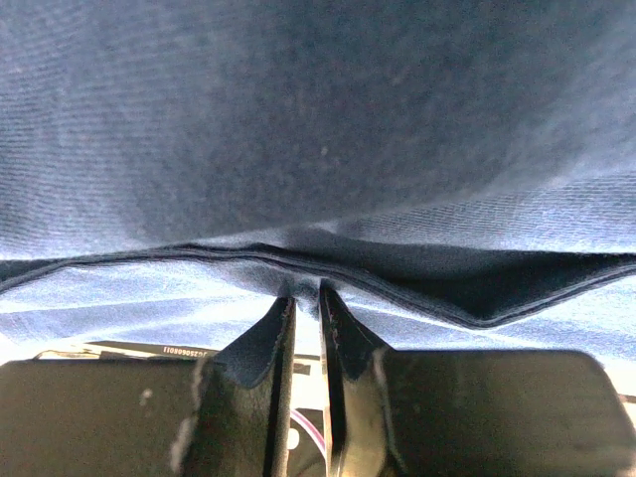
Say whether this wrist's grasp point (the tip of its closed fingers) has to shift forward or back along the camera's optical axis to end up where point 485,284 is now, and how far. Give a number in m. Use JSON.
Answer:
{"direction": "back", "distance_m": 0.053}

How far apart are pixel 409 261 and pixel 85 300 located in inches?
4.13

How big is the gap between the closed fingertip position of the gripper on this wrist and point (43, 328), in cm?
11.9

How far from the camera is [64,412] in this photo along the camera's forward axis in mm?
30

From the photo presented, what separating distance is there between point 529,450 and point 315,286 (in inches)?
3.48

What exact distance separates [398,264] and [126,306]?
0.108 metres

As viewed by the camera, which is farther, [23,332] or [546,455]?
[23,332]

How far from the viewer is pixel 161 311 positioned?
0.489ft

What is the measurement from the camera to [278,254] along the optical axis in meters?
0.093

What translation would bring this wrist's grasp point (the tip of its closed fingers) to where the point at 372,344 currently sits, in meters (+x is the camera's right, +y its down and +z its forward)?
(0.015, 0.005, -0.064)

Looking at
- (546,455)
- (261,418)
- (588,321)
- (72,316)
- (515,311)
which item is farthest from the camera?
(72,316)

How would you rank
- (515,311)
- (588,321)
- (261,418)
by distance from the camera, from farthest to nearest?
(588,321) > (515,311) > (261,418)

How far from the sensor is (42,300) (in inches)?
4.95

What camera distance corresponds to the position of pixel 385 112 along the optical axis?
0.052 metres

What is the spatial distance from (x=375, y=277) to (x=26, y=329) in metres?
0.163

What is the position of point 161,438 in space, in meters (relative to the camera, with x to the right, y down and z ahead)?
(-0.012, 0.015, 0.029)

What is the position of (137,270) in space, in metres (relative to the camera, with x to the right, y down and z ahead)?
(-0.052, 0.009, 0.111)

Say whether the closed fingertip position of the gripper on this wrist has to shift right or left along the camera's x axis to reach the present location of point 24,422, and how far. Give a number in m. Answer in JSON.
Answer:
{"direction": "left", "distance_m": 0.020}

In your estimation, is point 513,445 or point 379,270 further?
point 379,270

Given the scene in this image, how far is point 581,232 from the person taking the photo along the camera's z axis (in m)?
0.068

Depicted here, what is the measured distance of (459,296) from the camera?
0.099 m

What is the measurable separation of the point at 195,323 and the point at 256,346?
0.088 metres

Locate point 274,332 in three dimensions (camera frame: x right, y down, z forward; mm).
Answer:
(-11, 22, 95)

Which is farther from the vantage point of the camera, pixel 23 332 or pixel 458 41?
pixel 23 332

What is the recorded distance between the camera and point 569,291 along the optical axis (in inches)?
3.39

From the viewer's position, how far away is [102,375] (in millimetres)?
33

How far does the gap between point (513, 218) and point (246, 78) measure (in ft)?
0.168
